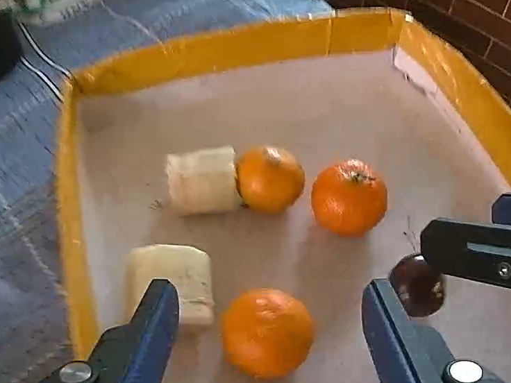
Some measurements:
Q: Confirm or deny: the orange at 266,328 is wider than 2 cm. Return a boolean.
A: True
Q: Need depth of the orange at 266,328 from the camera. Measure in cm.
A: 15.3
